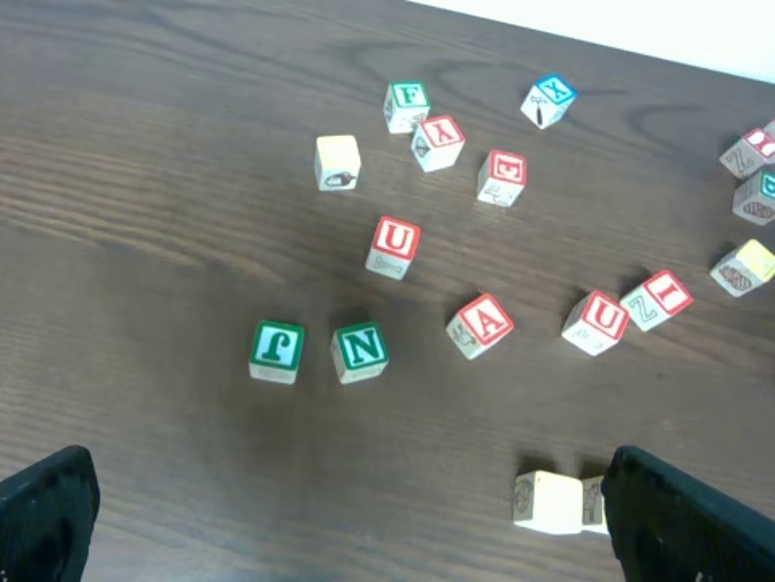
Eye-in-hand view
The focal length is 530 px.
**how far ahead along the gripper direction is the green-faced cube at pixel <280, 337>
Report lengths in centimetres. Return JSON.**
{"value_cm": 21.6}

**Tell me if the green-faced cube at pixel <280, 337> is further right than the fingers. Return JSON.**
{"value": false}

